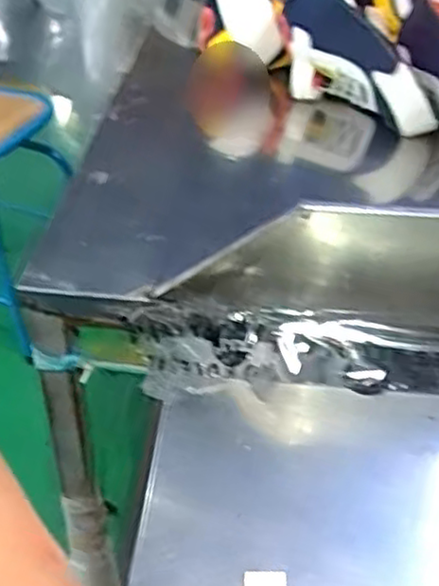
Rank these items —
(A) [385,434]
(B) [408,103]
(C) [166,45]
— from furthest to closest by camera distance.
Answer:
(C) [166,45] > (B) [408,103] > (A) [385,434]

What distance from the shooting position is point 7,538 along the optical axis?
0.234m

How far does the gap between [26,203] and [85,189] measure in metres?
1.392

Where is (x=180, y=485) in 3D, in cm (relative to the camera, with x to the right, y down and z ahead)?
(-2.5, 12.2, 42.4)

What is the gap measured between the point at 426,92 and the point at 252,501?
20.72 inches

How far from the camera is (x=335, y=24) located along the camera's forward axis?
79.4cm

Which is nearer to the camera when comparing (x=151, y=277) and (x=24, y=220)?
(x=151, y=277)

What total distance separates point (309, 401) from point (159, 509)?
4.89 inches

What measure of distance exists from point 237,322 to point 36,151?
57.49 inches

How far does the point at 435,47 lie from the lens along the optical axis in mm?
759

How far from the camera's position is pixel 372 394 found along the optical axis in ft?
1.549

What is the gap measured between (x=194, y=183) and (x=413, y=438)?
0.371 meters

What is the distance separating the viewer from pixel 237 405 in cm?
45.5

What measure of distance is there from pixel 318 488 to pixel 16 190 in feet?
5.718

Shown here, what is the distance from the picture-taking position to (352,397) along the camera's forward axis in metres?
0.465

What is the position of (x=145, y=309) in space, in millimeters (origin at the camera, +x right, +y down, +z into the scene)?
(-57, 13, 527)

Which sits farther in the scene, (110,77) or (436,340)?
(110,77)

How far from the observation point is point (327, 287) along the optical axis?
500 millimetres

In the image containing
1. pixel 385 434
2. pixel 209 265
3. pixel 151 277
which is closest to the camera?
pixel 385 434

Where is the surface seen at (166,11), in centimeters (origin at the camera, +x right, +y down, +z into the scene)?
(-13.3, -70.8, 185.2)

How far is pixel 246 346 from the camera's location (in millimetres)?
504

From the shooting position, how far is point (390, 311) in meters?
0.510

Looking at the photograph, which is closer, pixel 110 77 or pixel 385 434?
pixel 385 434
